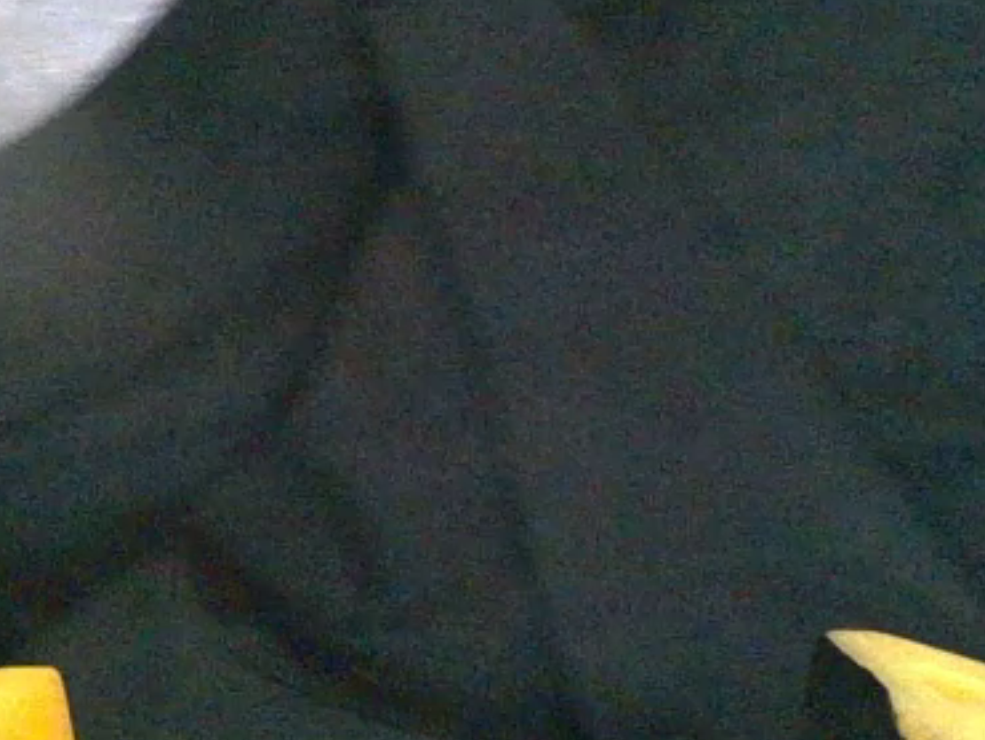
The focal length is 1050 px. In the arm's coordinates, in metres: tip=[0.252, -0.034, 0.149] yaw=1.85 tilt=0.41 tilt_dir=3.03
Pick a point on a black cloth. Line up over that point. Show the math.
Black cloth: at (672, 222)
Where the gripper would land: (331, 417)
Offset right in the image ≈ 0.080 m
Offset up in the image ≈ 0.043 m
Image right, in the arm's axes = (cos(yaw), sin(yaw)) = (cos(1.85), sin(1.85)) = (-0.276, 0.961)
Image up, in the arm's axes = (-sin(yaw), cos(yaw)) = (-0.961, -0.276)
Move = offset right * image right + offset up * image up = 0.080 * (-0.276, 0.961) + 0.043 * (-0.961, -0.276) = (-0.063, 0.065) m
New position = tip + move = (0.252, -0.034) + (-0.063, 0.065) = (0.189, 0.031) m
Distance to move = sqrt((-0.063)^2 + 0.065^2) = 0.091 m
Lined up before the move (within 0.02 m)? 0.091 >= 0.02, so no
